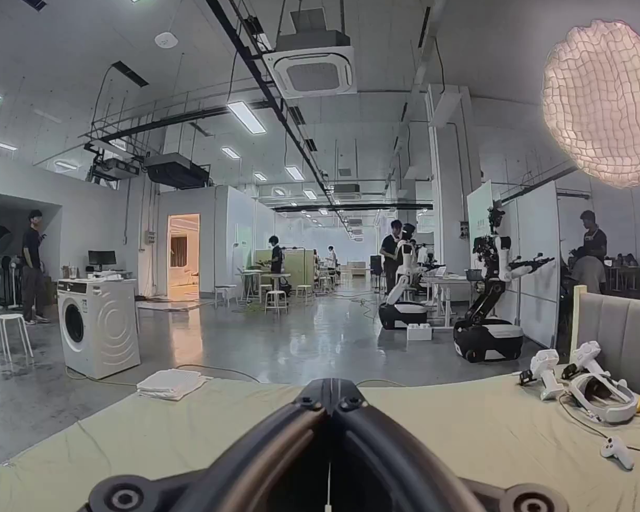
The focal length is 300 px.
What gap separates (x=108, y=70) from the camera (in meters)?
4.465

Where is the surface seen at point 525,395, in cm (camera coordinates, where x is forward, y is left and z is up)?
(86.5, -77.7, -53.5)

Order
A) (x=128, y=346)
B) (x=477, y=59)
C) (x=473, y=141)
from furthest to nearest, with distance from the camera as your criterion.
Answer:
(x=473, y=141) > (x=477, y=59) > (x=128, y=346)

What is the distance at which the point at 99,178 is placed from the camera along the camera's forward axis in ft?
19.901

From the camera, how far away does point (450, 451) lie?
63.2 centimetres

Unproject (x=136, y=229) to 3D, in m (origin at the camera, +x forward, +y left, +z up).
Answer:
(6.537, 4.618, 0.669)

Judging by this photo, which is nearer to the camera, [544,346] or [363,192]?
[544,346]

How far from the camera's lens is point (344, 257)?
23.883 feet

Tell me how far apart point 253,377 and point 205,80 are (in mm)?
6076

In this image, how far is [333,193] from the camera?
769.9 cm

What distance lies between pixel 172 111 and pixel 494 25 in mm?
7107

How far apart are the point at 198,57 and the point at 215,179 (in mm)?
3328

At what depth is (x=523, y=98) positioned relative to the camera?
5446 mm

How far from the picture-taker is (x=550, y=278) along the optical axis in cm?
243.1

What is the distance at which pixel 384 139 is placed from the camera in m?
7.590

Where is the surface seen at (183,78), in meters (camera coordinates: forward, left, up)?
(5.304, 3.031, 3.862)

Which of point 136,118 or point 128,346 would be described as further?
point 136,118

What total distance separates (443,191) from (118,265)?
7958mm

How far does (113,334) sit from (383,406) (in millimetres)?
2329

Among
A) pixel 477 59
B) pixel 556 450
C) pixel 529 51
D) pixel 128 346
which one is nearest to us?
pixel 556 450

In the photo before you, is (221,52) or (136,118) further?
(136,118)

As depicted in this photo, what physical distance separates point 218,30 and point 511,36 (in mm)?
5310

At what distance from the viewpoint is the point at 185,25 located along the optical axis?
3.815m
